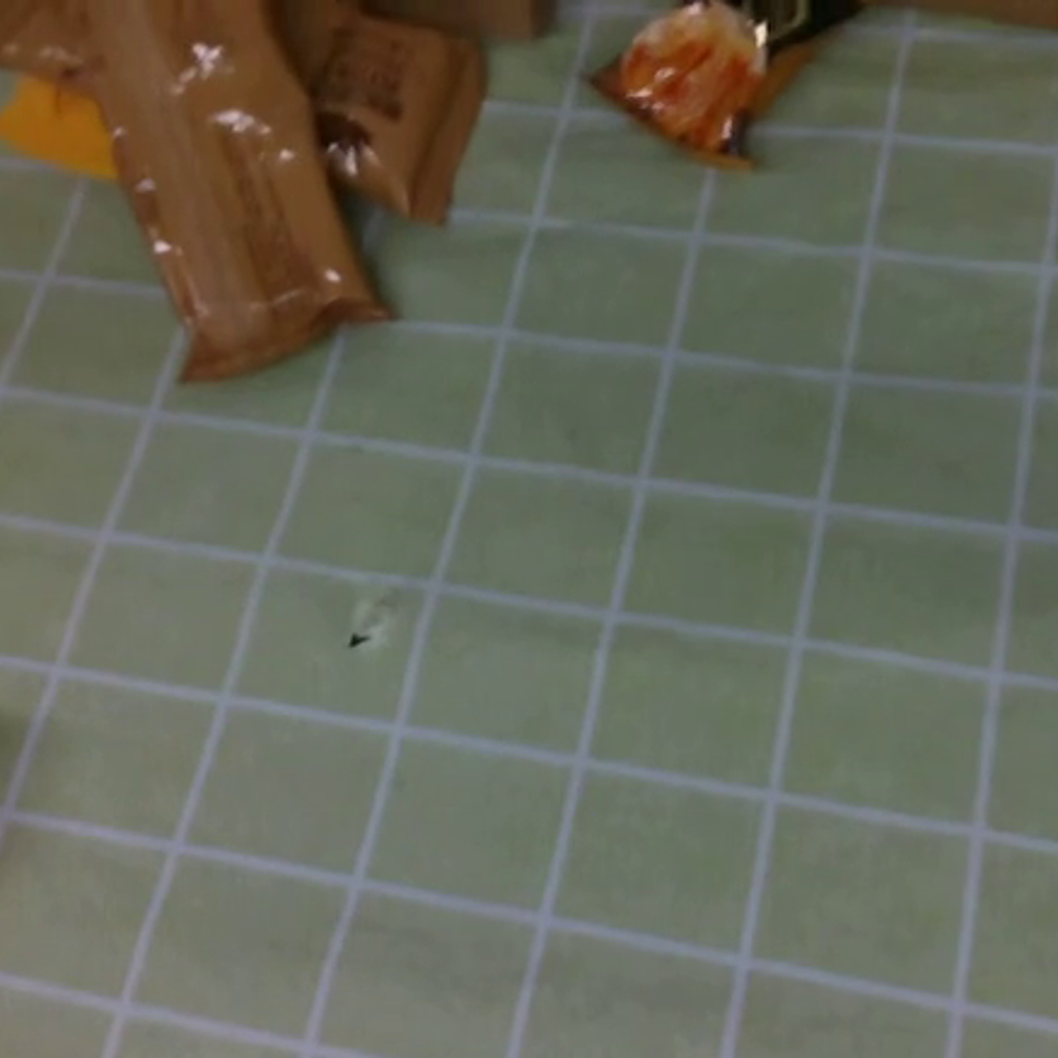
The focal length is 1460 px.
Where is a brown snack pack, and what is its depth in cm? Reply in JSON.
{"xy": [201, 97], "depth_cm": 42.1}
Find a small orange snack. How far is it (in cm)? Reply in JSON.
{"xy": [56, 126], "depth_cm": 46.0}
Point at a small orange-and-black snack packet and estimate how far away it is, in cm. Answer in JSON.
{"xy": [711, 61], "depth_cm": 41.8}
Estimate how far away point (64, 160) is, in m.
0.458
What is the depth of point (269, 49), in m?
0.421
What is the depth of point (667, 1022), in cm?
33.6
